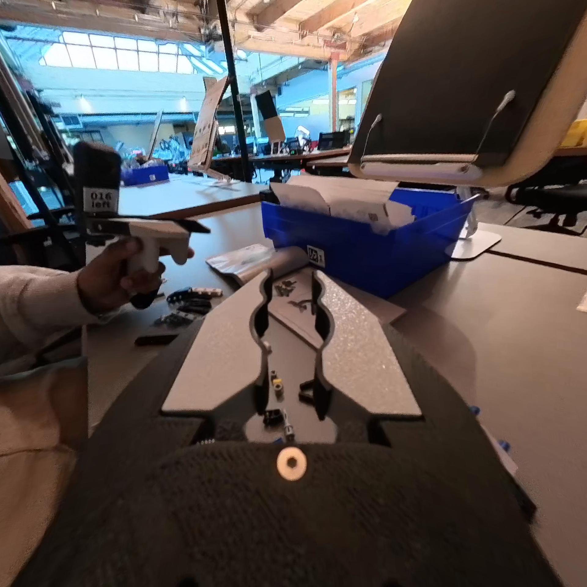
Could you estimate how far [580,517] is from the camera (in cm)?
13.6

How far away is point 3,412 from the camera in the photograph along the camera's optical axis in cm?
23.8

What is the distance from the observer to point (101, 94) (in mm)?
4787

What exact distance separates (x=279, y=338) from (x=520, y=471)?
21.4 centimetres

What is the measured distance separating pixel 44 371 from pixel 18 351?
0.137 ft

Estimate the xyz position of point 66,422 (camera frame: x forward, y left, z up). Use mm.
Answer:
(245, 227, -128)

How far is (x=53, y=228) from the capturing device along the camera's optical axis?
2.571 feet

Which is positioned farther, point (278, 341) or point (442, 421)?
point (278, 341)

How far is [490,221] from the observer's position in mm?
2504

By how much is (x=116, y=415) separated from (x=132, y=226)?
0.254m

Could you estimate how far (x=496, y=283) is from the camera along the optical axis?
344 mm

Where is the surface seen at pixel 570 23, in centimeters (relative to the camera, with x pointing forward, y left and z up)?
(27.4, -30.9, 30.0)

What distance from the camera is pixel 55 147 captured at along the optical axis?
1.257m

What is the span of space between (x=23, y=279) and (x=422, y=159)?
1.857 ft

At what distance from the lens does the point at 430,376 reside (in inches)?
2.86

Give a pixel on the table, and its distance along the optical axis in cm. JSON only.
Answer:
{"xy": [476, 333], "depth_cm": 26.4}

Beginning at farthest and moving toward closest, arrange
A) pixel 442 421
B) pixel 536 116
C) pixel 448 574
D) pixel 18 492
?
pixel 536 116 > pixel 18 492 > pixel 442 421 > pixel 448 574

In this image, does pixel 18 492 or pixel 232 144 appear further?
pixel 232 144
